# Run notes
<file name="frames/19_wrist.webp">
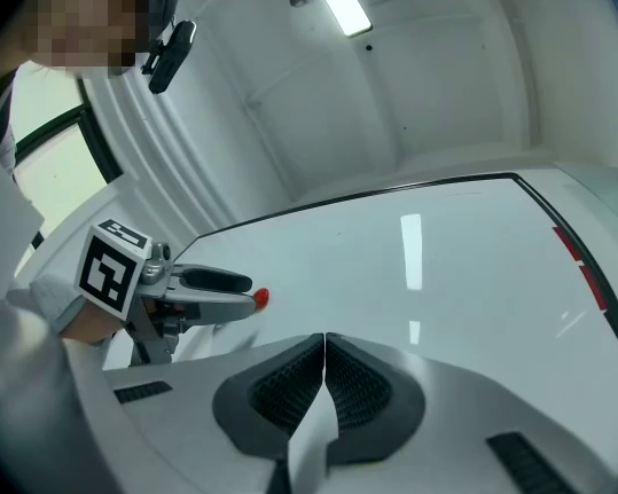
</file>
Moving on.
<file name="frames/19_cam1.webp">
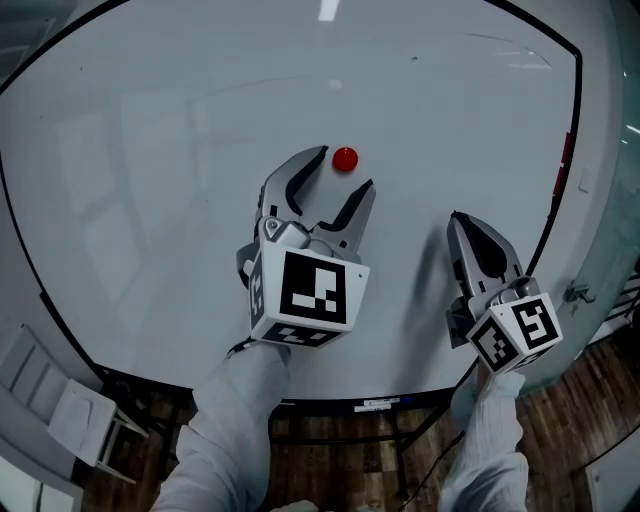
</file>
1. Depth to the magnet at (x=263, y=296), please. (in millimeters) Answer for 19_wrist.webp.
234 mm
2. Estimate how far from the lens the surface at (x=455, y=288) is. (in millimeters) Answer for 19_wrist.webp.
133 mm
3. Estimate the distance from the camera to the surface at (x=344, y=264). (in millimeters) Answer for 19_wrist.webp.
232 mm
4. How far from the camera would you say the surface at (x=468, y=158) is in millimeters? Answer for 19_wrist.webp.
1225 mm
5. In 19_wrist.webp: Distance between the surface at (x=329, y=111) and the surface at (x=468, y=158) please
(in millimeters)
1535 mm
